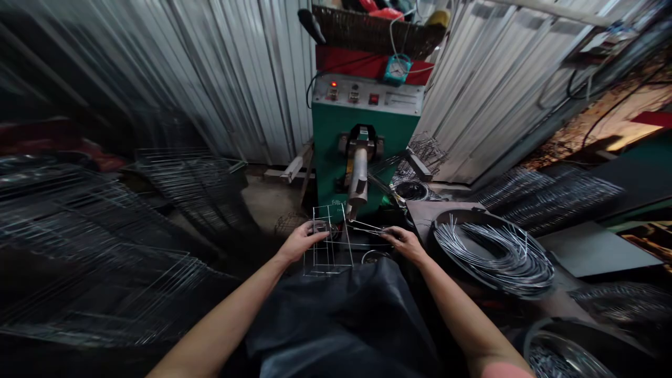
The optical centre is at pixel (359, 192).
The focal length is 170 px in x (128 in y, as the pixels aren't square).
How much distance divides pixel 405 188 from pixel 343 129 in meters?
0.812

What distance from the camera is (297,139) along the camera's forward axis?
123.3 centimetres

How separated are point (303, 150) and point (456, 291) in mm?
662

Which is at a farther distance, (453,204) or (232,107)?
(232,107)

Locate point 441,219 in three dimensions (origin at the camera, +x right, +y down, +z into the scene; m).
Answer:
(0.370, 0.163, 0.750)

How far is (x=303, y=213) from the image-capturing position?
1264mm

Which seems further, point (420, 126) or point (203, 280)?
point (420, 126)

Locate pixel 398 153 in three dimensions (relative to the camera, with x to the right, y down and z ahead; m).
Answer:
(0.150, -0.194, 0.635)

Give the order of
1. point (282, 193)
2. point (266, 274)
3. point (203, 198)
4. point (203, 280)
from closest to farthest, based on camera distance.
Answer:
1. point (266, 274)
2. point (203, 280)
3. point (203, 198)
4. point (282, 193)

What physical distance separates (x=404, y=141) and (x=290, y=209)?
101.3 cm

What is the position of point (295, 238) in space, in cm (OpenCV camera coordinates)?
(-13.8, 13.3, 36.2)

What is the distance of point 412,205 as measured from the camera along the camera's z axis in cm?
86.0

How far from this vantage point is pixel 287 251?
1.099 ft

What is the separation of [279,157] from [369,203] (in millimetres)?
978

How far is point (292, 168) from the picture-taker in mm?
499

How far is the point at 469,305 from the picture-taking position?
1.025ft

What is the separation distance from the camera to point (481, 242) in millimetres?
679

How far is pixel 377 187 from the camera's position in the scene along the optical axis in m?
0.791

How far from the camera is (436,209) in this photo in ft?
2.893

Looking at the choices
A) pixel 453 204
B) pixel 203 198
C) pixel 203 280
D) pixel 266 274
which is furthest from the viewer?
pixel 453 204

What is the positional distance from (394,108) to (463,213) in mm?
643

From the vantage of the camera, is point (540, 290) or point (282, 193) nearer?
point (540, 290)

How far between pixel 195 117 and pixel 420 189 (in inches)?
65.71
